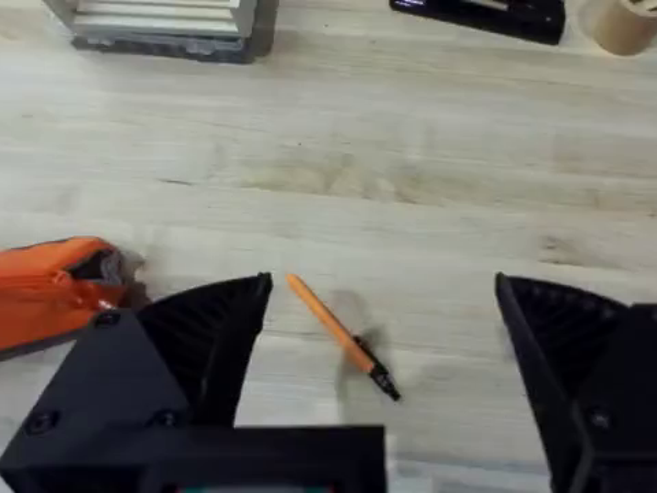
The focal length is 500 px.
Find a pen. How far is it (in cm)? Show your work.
Location: (362, 356)
Edges: (295, 275), (398, 400)
Apparent span = √((398 - 295)² + (400 - 275)²) = 162 px
True span ≈ 14.2 cm
Distance = focal length · true span / apparent span = 500 · 14.2 / 162 = 43.8 cm
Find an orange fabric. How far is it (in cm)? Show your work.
Location: (11, 300)
Edges: (13, 249), (33, 341)
Apparent span = √((33 - 13)² + (341 - 249)²) = 94 px
True span ≈ 7.9 cm
Distance = focal length · true span / apparent span = 500 · 7.9 / 94 = 42.0 cm
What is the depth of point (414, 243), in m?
0.466
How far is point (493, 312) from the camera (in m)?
0.446
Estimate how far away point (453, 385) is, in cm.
42.9
